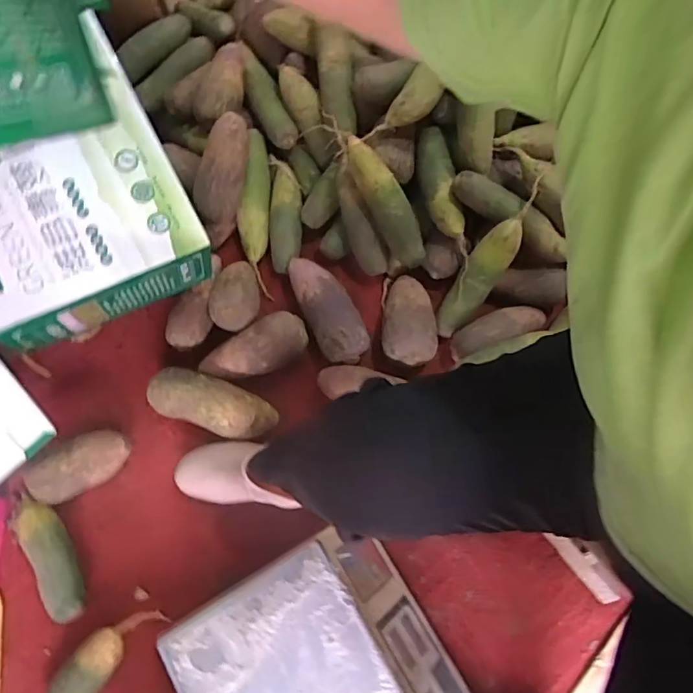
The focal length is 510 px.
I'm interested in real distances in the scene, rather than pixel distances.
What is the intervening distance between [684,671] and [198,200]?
2.907ft

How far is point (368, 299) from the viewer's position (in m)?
0.880

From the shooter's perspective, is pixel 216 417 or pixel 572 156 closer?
pixel 572 156

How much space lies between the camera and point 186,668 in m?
0.621

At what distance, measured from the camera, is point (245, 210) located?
0.850 meters

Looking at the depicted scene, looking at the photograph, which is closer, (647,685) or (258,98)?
(647,685)

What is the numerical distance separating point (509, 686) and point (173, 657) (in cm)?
45.2

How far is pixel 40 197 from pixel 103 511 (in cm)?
43.6

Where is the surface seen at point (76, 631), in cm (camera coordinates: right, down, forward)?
(-37.0, 38.9, 69.6)

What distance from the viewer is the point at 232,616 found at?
25.01 inches

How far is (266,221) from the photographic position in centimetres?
83.6

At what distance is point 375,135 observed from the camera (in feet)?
2.576

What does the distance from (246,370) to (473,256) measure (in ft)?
1.263

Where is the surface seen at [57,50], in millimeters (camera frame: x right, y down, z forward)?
(-216, -221, 381)

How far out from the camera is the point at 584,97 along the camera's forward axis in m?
0.255

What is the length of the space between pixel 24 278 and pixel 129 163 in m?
0.189

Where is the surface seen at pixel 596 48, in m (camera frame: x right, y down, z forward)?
(0.116, -0.139, 0.237)

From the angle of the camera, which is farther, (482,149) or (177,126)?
(177,126)

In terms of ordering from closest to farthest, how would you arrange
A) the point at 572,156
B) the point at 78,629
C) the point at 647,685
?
the point at 572,156
the point at 647,685
the point at 78,629

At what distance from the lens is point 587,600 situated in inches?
29.35

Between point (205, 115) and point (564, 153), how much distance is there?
684 mm

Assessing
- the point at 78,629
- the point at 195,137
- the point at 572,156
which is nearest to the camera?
the point at 572,156

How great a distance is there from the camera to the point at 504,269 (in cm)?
77.5
